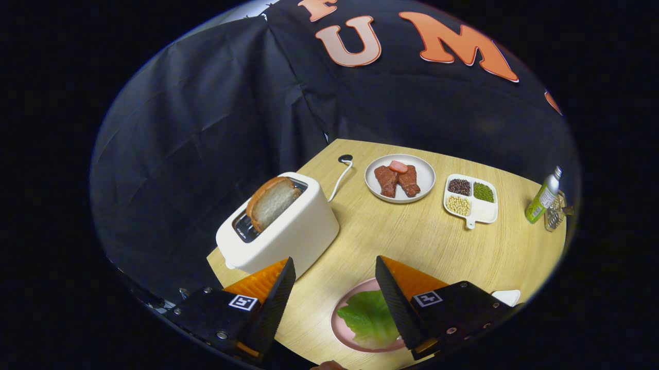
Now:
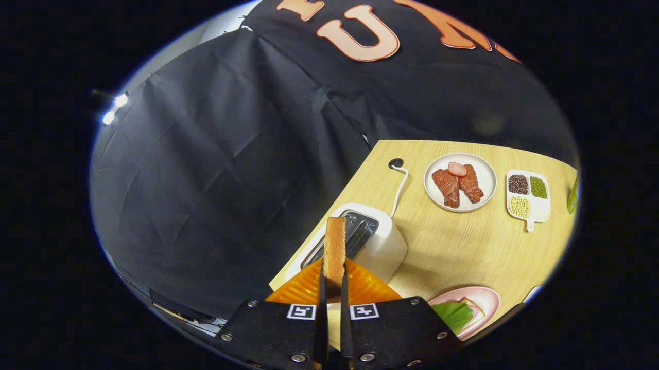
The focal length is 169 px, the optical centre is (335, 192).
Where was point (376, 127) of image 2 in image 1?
[339, 129]
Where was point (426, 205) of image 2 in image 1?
[363, 194]
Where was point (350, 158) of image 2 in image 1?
[307, 152]
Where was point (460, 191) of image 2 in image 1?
[398, 185]
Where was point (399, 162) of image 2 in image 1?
[349, 158]
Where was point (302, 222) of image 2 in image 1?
hidden
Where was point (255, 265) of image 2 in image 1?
[198, 244]
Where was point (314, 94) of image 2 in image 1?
[291, 88]
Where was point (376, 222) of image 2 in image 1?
[305, 186]
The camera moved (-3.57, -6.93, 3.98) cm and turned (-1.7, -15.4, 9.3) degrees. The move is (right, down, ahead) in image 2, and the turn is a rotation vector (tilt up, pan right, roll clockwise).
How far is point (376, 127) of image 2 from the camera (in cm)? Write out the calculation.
Same point in image 1: (339, 129)
Lens distortion: too large to triangulate
Depth by eye: about 93.6 cm
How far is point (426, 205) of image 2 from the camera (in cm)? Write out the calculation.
Same point in image 1: (363, 194)
Lens distortion: too large to triangulate
Depth by eye: about 39.1 cm
